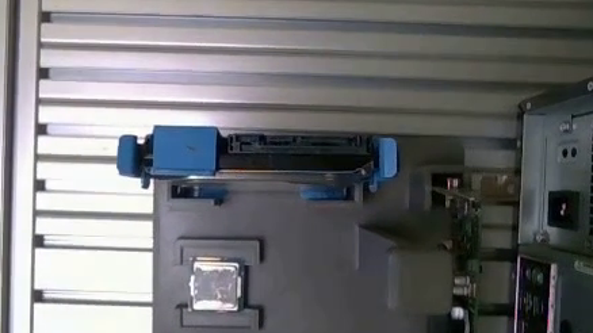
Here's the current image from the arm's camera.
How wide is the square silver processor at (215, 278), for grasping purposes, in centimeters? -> The square silver processor at (215, 278): about 3.5 cm.
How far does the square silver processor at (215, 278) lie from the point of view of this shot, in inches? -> Somewhere near 14.2 in.
